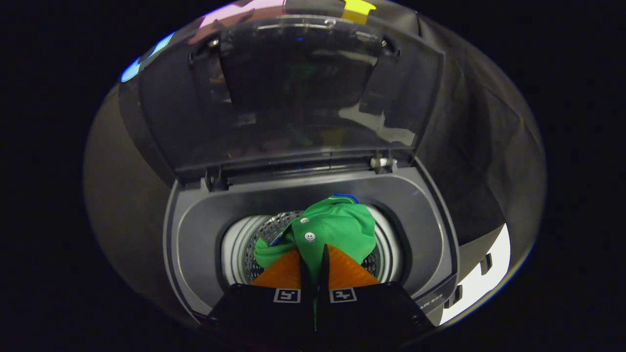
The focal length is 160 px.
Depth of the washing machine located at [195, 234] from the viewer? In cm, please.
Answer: 17.3
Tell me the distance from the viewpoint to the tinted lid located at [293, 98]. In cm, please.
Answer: 13.9
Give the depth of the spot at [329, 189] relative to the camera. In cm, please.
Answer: 20.9
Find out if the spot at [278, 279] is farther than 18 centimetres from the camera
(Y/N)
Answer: N
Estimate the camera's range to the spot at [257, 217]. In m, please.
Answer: 0.243
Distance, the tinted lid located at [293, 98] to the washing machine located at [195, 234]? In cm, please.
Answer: 24.3
